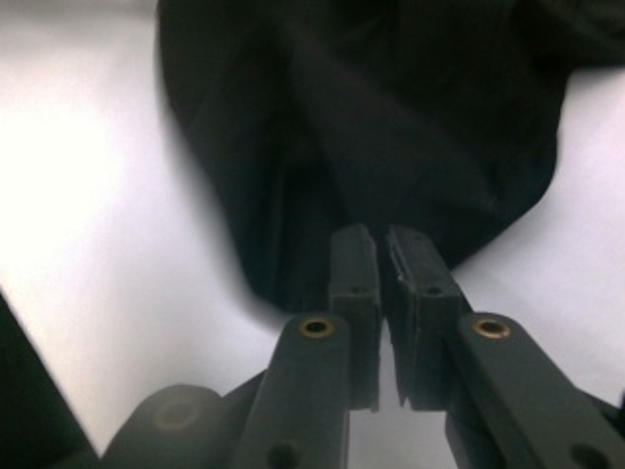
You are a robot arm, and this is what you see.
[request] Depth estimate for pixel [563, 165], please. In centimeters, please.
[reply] 15.7
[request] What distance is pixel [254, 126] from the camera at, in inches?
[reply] 6.8
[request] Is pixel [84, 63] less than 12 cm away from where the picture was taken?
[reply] No
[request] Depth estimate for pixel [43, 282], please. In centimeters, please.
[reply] 15.2
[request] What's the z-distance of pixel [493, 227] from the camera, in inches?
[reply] 5.4
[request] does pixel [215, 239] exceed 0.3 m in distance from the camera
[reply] No
